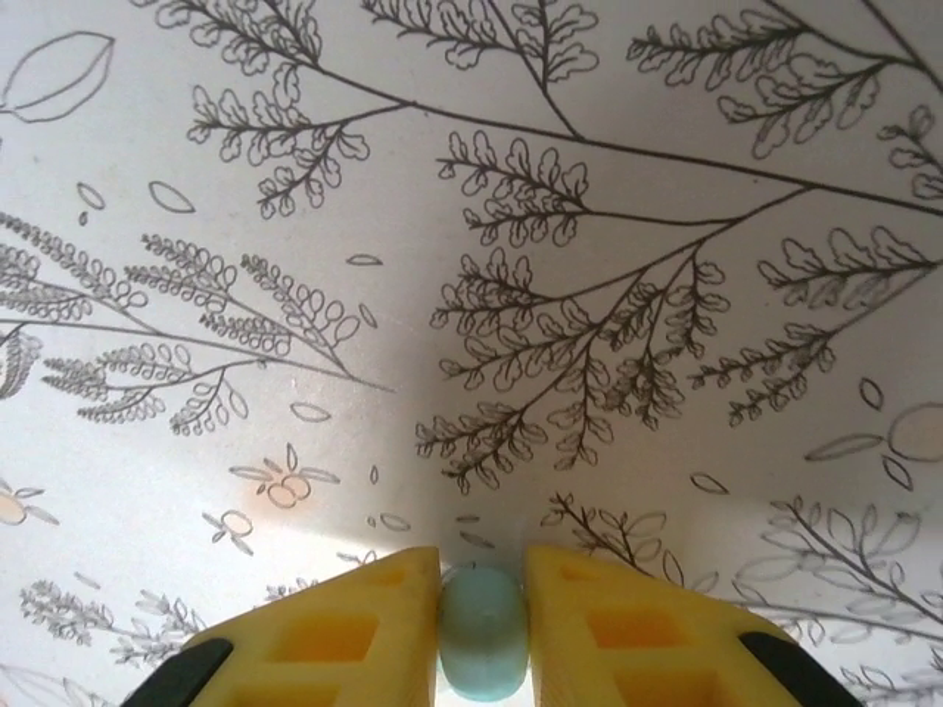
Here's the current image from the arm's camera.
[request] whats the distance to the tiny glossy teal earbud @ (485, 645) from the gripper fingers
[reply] about 1.3 cm
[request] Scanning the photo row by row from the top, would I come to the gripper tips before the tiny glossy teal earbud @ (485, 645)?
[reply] yes
